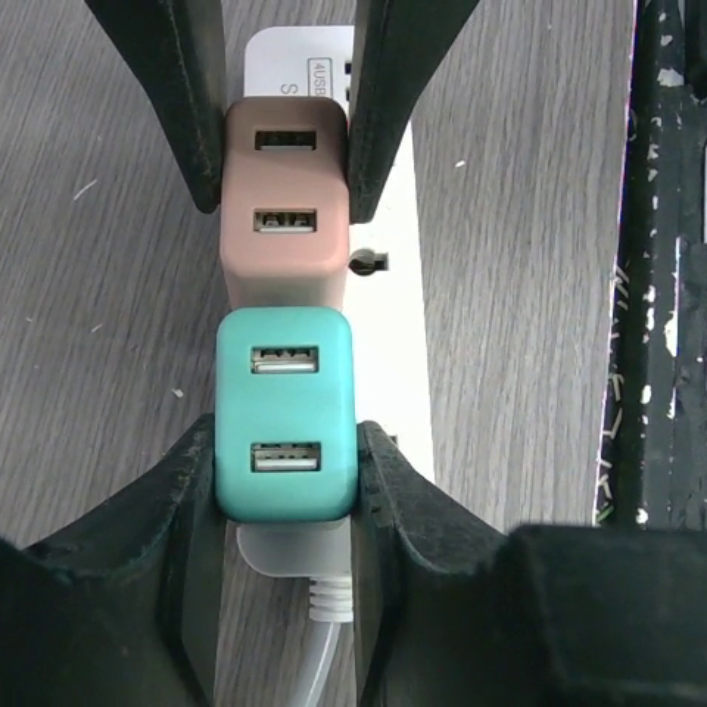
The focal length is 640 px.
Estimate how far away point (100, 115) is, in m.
0.217
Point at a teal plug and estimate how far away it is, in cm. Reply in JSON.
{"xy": [285, 408], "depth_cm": 11.4}
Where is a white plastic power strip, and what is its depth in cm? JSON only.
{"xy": [298, 58], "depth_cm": 18.7}
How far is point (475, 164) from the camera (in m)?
0.214
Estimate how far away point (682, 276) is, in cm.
20.4
